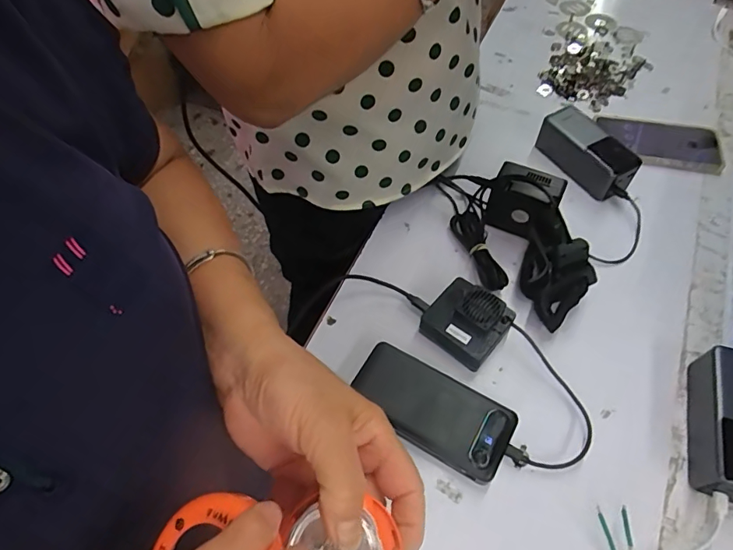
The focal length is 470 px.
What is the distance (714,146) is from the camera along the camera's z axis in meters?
0.67

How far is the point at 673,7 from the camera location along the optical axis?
870 millimetres

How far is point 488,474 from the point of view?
1.405 feet

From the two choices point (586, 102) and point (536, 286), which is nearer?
point (536, 286)

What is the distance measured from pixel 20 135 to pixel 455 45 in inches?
16.04

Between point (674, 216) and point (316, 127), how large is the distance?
1.565 feet

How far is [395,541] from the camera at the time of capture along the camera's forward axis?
243mm

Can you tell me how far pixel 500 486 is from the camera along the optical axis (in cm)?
44.1

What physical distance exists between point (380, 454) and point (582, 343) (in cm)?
35.4

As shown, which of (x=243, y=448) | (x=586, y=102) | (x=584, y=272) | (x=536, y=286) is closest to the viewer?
(x=243, y=448)

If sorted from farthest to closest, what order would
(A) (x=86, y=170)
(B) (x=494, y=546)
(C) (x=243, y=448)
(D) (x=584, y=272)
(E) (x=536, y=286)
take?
1. (E) (x=536, y=286)
2. (D) (x=584, y=272)
3. (B) (x=494, y=546)
4. (C) (x=243, y=448)
5. (A) (x=86, y=170)

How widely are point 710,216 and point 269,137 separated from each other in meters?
0.56

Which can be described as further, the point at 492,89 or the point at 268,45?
the point at 492,89

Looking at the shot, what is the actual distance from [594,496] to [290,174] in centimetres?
44.5

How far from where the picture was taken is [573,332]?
1.742ft

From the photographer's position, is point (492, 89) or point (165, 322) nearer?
point (165, 322)

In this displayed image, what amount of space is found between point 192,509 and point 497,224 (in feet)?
1.58

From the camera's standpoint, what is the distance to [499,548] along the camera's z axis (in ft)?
1.35

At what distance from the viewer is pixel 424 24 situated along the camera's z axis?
446 millimetres

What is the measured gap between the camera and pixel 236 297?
28.2 centimetres

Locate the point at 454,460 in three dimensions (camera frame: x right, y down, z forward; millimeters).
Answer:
(81, 171, 437)

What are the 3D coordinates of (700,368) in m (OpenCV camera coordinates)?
(0.335, 0.094, 0.475)

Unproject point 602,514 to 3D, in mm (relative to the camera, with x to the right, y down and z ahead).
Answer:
(204, 207, 410)
